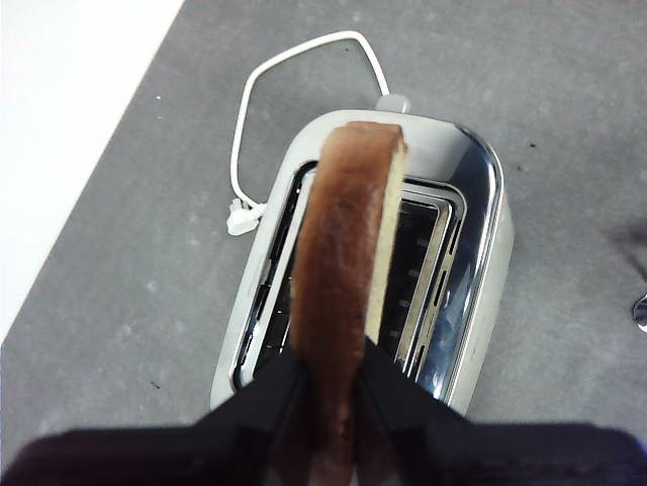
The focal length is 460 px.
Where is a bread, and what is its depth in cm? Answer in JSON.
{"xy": [345, 247], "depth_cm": 9.3}
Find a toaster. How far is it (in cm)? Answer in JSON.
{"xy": [452, 250], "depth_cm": 27.0}
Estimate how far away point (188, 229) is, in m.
0.584
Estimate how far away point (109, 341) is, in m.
0.606
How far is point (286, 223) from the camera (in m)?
0.324
